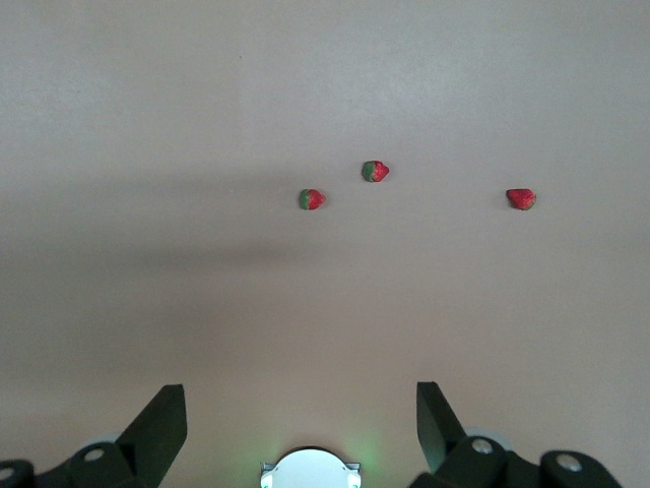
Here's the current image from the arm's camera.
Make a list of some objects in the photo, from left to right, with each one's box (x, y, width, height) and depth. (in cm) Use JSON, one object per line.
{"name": "red strawberry", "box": [299, 189, 27, 21], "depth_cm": 57.0}
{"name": "red strawberry", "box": [362, 161, 28, 21], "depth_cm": 56.5}
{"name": "red strawberry", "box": [506, 188, 30, 22], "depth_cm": 58.0}

